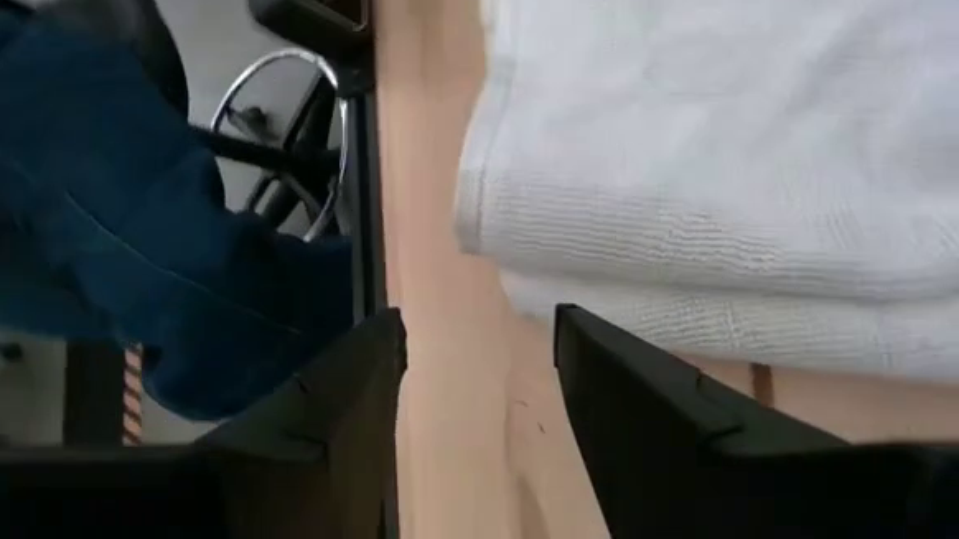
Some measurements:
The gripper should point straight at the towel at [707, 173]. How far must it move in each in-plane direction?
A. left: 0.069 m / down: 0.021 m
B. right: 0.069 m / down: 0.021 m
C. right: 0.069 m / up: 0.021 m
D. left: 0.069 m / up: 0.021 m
C
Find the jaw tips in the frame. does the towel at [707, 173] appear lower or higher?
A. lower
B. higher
B
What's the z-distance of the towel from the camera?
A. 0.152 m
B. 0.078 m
A
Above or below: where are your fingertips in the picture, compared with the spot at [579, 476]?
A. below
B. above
B
